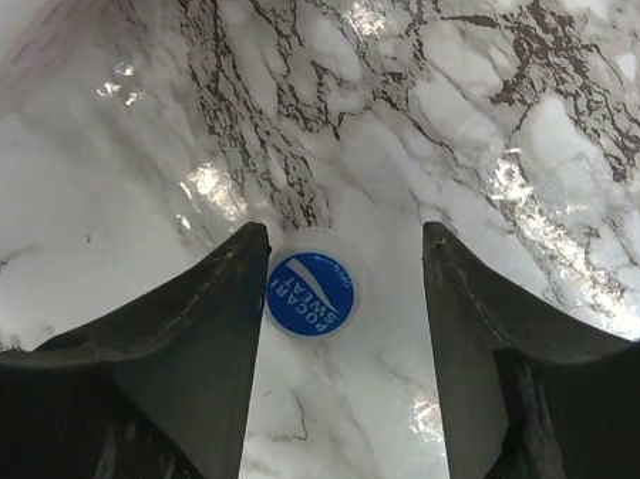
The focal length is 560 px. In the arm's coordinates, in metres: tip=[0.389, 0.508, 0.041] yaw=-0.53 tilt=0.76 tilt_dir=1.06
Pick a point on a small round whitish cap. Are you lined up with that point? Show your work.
Small round whitish cap: pixel (316, 272)
Where the gripper would land if lowered vertically: (347, 220)
Error right in the image ~ -0.010 m
Error up in the image ~ -0.015 m
Image right, in the arm's axes = (cos(yaw), sin(yaw)) = (cos(-0.53), sin(-0.53)) = (0.863, -0.506)
Image up, in the arm's axes = (-sin(yaw), cos(yaw)) = (0.506, 0.863)
Move = error right * image right + error up * image up = -0.010 * (0.863, -0.506) + (-0.015) * (0.506, 0.863) = (-0.016, -0.008) m
Target = tip + move = (0.389, 0.508) + (-0.016, -0.008) = (0.373, 0.500) m
Length of the move = sqrt((-0.016)**2 + (-0.008)**2) = 0.018 m
Lined up (within 0.02 m)? 0.018 < 0.02, so yes
